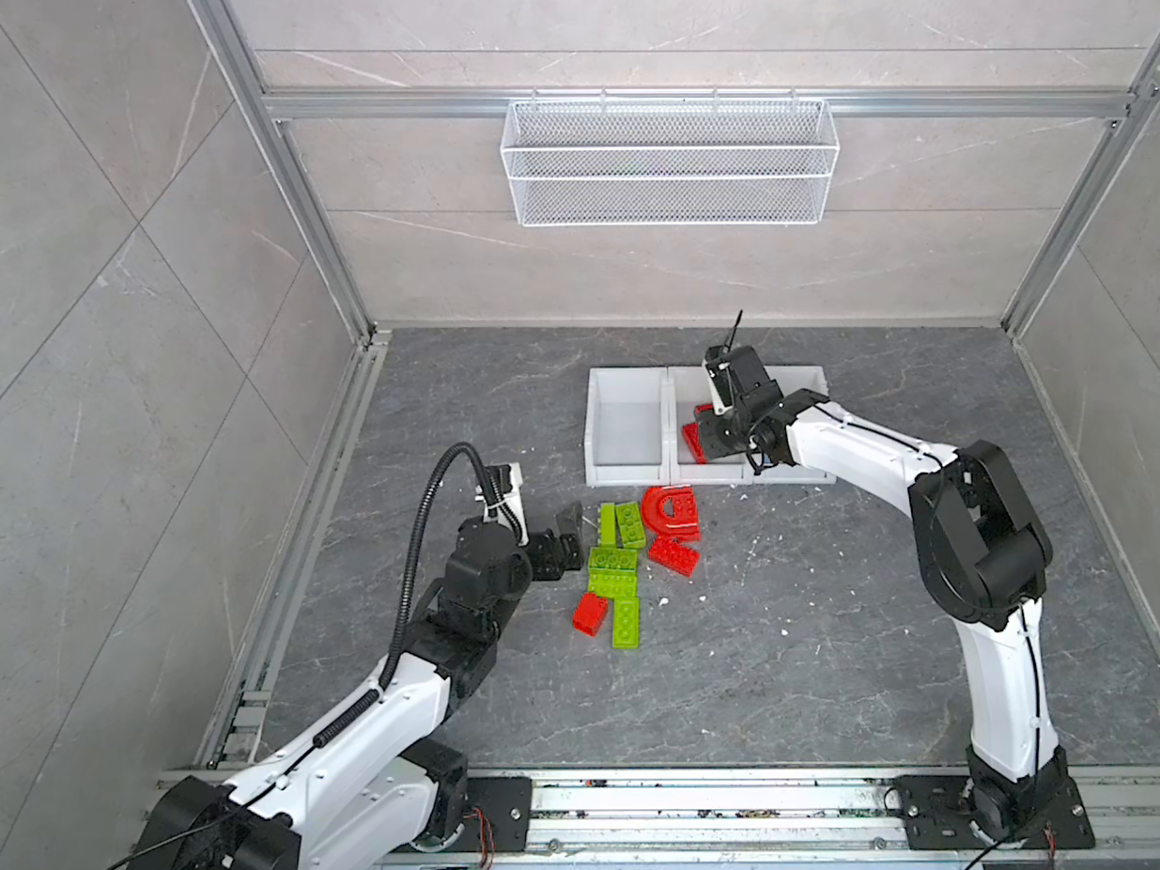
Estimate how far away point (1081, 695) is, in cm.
83.6
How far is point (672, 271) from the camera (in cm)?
118.9
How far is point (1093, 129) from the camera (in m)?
0.989
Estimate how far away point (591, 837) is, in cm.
74.0
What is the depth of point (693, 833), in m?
0.742
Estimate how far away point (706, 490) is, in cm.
101.3
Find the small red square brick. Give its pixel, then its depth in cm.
(587, 616), 88.8 cm
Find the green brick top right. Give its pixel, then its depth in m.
(627, 517), 0.972 m
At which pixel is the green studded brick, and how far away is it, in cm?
(606, 583), 91.7 cm
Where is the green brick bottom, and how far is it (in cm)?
(626, 613), 89.2 cm
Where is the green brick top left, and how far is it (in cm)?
(607, 513), 96.2 cm
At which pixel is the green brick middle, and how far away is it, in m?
(602, 557), 0.931 m
